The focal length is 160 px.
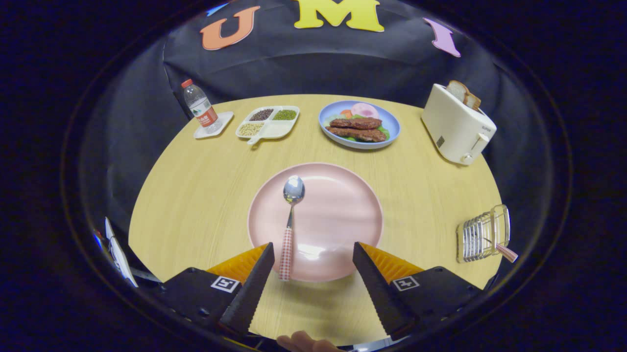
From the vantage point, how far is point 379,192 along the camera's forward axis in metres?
0.268

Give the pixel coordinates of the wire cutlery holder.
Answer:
(483, 234)

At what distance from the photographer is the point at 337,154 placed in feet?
1.072

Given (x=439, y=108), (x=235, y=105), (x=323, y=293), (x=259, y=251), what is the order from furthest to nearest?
(x=235, y=105)
(x=439, y=108)
(x=323, y=293)
(x=259, y=251)

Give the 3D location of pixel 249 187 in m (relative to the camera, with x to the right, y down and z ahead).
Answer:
(-0.130, 0.014, 0.281)

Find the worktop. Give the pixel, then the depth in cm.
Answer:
(196, 205), 25.4 cm

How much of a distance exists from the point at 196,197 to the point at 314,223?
26.2 centimetres

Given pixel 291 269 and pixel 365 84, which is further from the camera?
pixel 365 84

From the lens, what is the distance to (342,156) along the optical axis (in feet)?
1.065

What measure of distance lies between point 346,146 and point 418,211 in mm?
219

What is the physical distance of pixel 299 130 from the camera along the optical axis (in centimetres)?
38.1

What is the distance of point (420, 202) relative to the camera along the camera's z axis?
0.820 ft

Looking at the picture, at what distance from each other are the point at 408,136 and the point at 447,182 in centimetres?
18.2

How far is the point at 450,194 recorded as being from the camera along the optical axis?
25.4 cm

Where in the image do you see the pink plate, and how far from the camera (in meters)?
(342, 215), 0.240 meters

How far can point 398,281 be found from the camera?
0.208ft

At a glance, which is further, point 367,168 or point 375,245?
point 367,168

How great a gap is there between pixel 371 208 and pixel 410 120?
1.299ft

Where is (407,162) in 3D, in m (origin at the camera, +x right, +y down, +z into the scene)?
(0.201, -0.046, 0.311)

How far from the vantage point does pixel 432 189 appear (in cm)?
26.6
